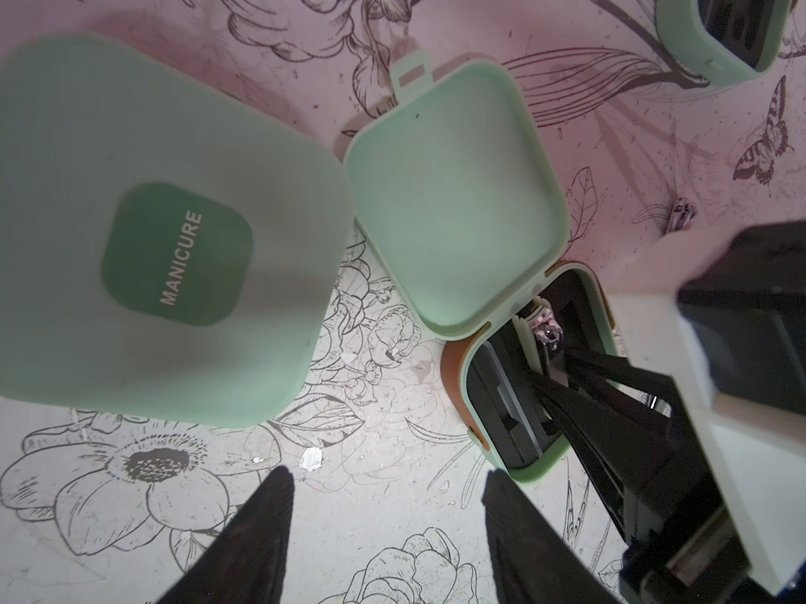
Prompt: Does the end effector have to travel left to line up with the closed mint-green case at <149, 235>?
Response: Yes.

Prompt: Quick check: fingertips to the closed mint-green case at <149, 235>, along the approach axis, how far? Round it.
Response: Approximately 4cm.

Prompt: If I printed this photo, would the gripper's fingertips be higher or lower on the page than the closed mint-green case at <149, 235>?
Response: Lower.

